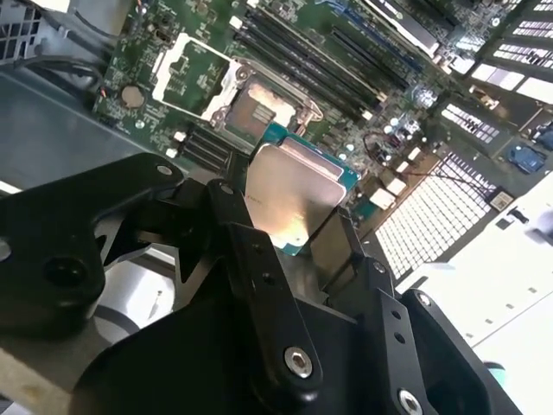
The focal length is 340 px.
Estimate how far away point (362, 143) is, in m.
0.355
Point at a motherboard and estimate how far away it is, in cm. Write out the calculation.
Pixel: (350, 73)
Opposite edges: (100, 89), (467, 89)
Size in the image = 467 - 100 = 367 px
Real size ≈ 34.0 cm
Distance from the camera = focal length × real size / size in the image = 340 × 34.0 / 367 = 31.5 cm
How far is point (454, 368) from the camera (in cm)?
9.1
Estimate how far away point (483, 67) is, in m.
0.306
